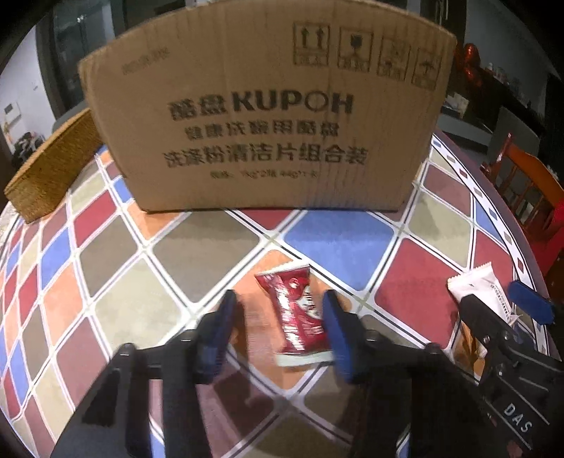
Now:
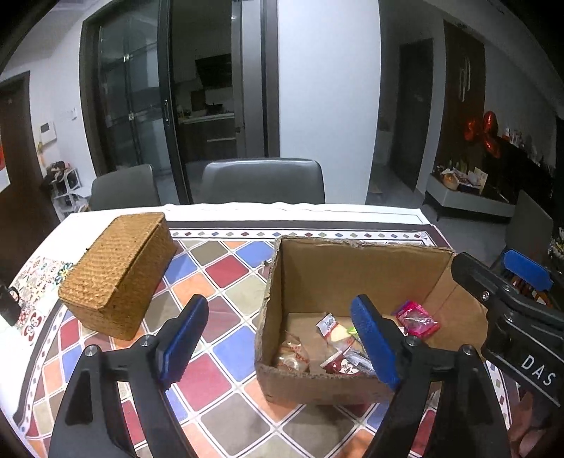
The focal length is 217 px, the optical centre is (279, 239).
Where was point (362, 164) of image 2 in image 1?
hidden
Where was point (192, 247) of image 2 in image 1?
hidden
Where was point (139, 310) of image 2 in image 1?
[66, 179]
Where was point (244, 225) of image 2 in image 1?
hidden
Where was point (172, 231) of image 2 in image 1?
hidden
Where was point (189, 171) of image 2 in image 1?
hidden
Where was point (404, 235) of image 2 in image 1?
hidden
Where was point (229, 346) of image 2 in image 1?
hidden
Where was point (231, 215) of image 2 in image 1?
hidden
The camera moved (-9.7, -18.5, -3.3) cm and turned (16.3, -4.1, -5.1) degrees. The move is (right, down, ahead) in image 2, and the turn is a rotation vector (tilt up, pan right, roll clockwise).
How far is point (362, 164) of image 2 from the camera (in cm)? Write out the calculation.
Same point in image 1: hidden, so can't triangulate
Depth ≈ 125.5 cm
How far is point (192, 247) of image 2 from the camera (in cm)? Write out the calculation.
Same point in image 1: hidden, so can't triangulate
Depth ≈ 46.0 cm
